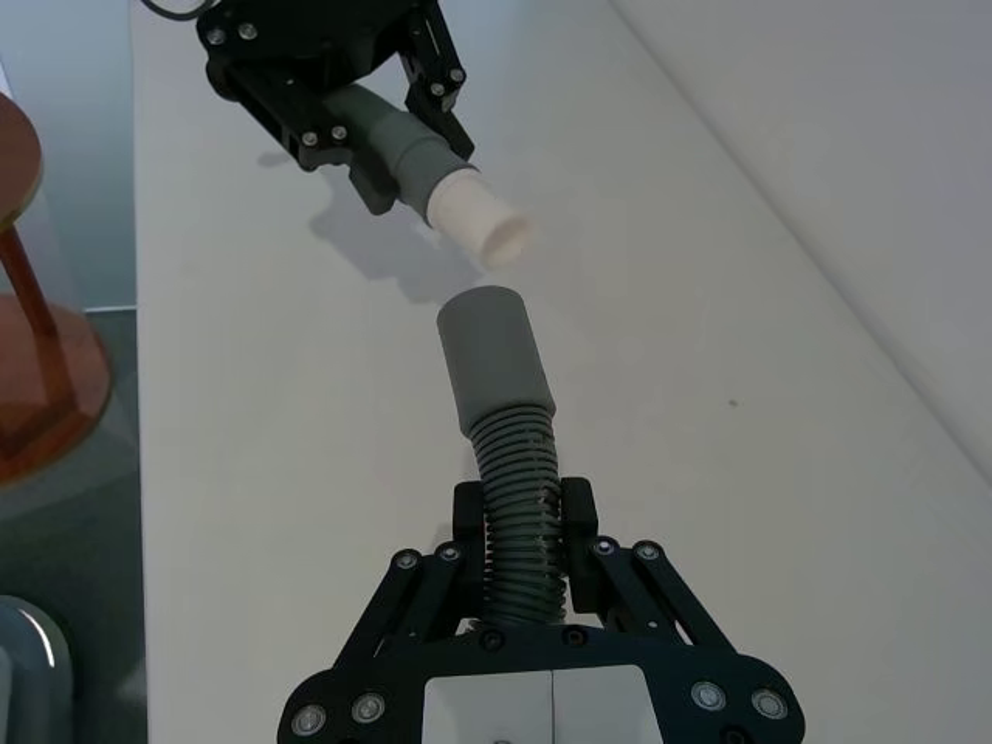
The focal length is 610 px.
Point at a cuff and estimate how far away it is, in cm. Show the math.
Location: (489, 361)
Edges: (449, 369), (535, 345)
Span in pixels = √((535 - 449)² + (369 - 345)²) = 89 px
True span ≈ 2.5 cm
Depth = focal length · true span / span in pixels = 610 · 2.5 / 89 = 17.1 cm
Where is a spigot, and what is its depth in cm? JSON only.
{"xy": [482, 222], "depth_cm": 19.9}
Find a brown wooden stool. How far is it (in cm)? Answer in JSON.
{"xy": [39, 296], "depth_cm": 102.9}
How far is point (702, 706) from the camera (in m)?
0.098
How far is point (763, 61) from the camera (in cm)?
47.4
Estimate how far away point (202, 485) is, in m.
0.262
